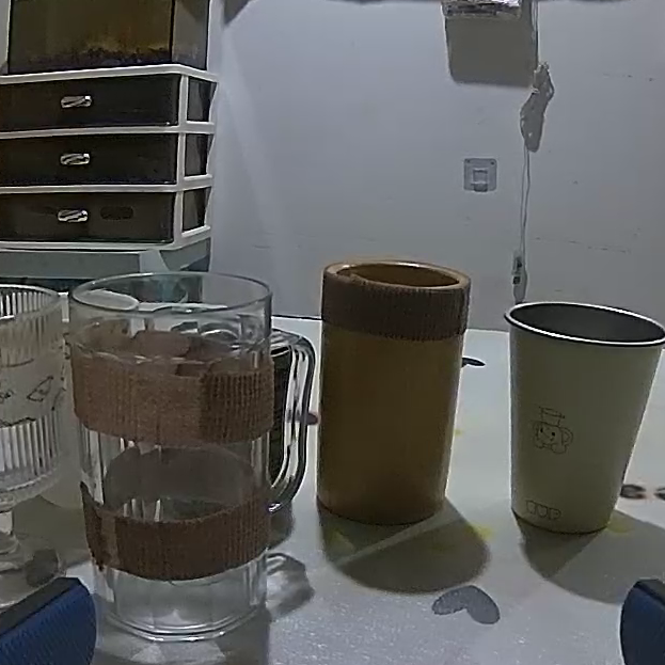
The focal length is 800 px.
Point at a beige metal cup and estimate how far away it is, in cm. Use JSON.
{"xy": [582, 365], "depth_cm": 33.9}
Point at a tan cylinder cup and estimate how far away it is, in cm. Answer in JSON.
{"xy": [392, 317], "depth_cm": 34.6}
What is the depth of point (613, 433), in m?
0.35
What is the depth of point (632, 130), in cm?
118.6
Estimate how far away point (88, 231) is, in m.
1.14
